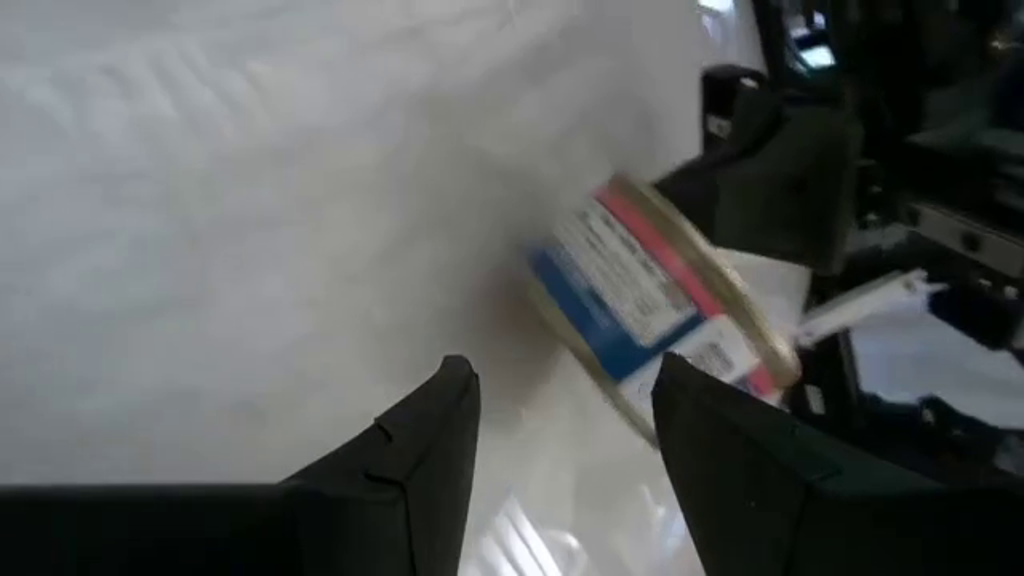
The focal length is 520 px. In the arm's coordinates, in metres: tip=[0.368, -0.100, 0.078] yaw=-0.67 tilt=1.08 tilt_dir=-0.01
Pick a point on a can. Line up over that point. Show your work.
Can: at (656, 304)
Spot straight below the gripper: (383, 389)
Offset right in the picture ≈ 0.038 m
Offset up in the picture ≈ 0.023 m
Picture right, in the arm's axes = (cos(yaw), sin(yaw)) = (cos(-0.67), sin(-0.67)) = (0.784, -0.621)
Picture up, in the arm's axes = (-sin(yaw), cos(yaw)) = (0.621, 0.784)
Move = offset right · picture right + offset up · picture up = 0.038 · (0.784, -0.621) + 0.023 · (0.621, 0.784) = (0.044, -0.006) m
Target = tip + move = (0.368, -0.100) + (0.044, -0.006) = (0.412, -0.106) m
Length of the move = √(0.044² + (-0.006)²) = 0.044 m
Lined up before the move (within 0.02 m)? 0.044 ≥ 0.02, so no
